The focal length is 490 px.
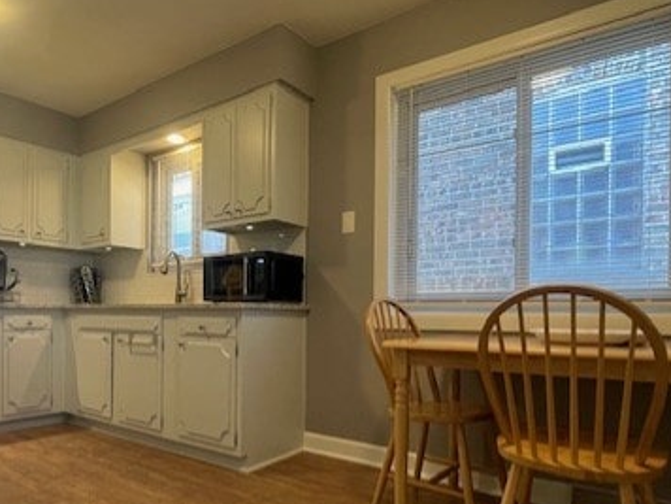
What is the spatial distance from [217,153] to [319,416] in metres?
1.78

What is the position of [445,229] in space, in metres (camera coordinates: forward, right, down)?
(2.74, 0.55, -0.09)

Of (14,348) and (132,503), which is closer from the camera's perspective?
(132,503)

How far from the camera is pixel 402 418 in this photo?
1860mm

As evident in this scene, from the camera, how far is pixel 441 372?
2.66 metres

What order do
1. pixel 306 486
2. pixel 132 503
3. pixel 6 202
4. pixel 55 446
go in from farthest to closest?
pixel 6 202
pixel 55 446
pixel 306 486
pixel 132 503

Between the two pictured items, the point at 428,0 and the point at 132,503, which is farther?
the point at 428,0

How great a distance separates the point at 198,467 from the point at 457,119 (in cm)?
234

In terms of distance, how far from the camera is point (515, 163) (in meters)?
2.62

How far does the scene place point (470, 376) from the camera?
2.53m

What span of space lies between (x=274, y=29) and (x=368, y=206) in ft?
3.83

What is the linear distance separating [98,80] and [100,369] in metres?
2.07

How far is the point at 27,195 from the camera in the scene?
11.8 ft

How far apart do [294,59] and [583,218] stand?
5.93 feet

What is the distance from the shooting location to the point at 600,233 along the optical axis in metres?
2.39

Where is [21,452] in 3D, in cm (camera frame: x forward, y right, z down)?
(256, -191, 121)

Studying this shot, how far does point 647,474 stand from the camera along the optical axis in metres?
1.36

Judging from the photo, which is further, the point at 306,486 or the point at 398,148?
the point at 398,148

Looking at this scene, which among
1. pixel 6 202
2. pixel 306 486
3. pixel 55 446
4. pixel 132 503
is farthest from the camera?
pixel 6 202

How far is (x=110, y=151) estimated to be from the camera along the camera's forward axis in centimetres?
381

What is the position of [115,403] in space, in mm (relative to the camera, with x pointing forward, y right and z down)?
(2989, -1493, 1025)

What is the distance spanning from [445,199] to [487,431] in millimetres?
1208

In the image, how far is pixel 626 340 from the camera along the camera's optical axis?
177 centimetres
